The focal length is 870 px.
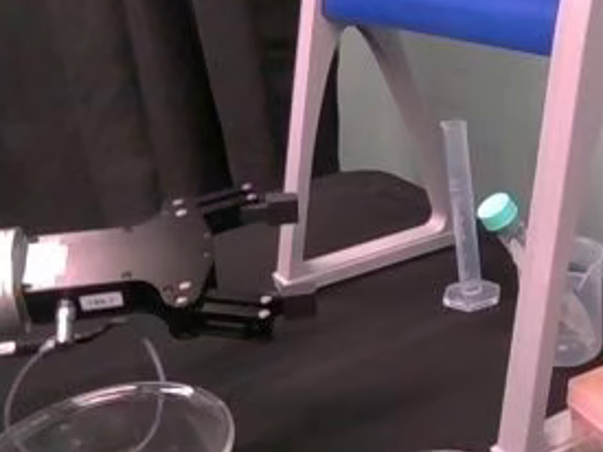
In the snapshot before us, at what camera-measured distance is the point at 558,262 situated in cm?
39.5

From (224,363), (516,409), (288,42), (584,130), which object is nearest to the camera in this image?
(584,130)

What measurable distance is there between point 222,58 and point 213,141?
19.3cm

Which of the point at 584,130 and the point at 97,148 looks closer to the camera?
the point at 584,130

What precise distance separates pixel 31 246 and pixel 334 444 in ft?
0.643

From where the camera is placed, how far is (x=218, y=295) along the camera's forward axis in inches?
17.62

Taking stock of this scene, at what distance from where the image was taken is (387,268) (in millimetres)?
687

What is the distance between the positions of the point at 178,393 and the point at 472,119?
95.2 centimetres

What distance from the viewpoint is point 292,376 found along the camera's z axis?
1.849ft

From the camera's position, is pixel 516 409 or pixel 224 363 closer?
pixel 516 409

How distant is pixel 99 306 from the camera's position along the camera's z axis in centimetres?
46.1

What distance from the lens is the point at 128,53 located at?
1.196m

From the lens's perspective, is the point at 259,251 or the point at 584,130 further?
the point at 259,251

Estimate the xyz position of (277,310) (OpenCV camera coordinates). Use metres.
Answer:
(-0.011, 0.043, 0.448)

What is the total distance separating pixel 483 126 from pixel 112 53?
0.519m

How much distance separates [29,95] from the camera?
1283 mm

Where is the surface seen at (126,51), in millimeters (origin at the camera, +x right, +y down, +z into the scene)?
(-234, -236, 1201)

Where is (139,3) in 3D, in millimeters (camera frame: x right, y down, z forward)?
(-197, -274, 1092)

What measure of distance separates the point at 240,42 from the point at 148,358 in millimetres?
467

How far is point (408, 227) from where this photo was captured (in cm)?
75.8

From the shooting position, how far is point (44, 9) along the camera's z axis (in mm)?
1239

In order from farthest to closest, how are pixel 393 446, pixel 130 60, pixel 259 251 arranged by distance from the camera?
pixel 130 60 > pixel 259 251 > pixel 393 446

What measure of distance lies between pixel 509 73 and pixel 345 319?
60.3cm
